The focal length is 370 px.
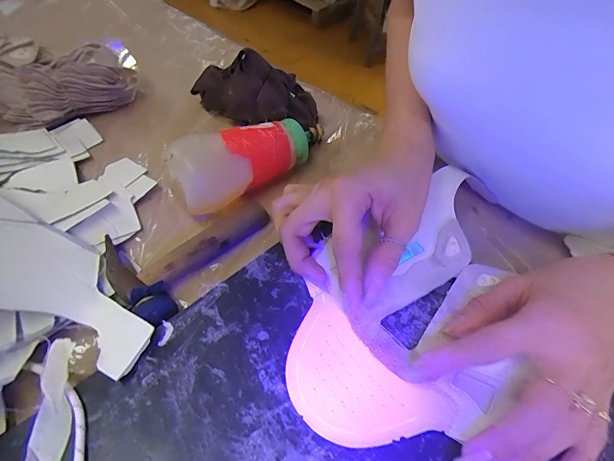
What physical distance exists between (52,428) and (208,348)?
91 mm

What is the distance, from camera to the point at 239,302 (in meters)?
0.259

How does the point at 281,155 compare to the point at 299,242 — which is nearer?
the point at 299,242

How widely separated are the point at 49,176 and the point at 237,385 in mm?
273

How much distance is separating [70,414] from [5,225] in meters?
0.153

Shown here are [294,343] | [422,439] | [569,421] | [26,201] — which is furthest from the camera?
[26,201]

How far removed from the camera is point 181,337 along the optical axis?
0.799ft

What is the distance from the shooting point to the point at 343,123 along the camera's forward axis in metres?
0.417

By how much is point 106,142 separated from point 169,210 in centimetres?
13.4

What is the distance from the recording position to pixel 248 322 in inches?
9.87

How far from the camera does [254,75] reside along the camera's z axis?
38.0 centimetres

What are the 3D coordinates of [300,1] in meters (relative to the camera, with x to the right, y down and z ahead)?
(-0.040, -1.337, 2.185)

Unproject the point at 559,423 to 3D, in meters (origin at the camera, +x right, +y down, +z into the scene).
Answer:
(0.124, 0.095, 0.184)

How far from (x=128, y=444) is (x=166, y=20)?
0.586 metres

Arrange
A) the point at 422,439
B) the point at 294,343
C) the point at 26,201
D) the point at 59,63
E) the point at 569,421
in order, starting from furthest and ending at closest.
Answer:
the point at 59,63 → the point at 26,201 → the point at 294,343 → the point at 422,439 → the point at 569,421

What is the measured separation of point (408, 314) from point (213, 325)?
132mm

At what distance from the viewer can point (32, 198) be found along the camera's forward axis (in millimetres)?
320

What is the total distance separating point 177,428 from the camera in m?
0.211

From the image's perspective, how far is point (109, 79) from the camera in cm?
40.3

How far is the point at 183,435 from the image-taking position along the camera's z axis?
0.208 m

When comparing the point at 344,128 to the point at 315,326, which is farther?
the point at 344,128

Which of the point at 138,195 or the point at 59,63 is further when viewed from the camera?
the point at 59,63

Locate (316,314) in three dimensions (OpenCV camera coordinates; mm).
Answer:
(6, 56, 250)
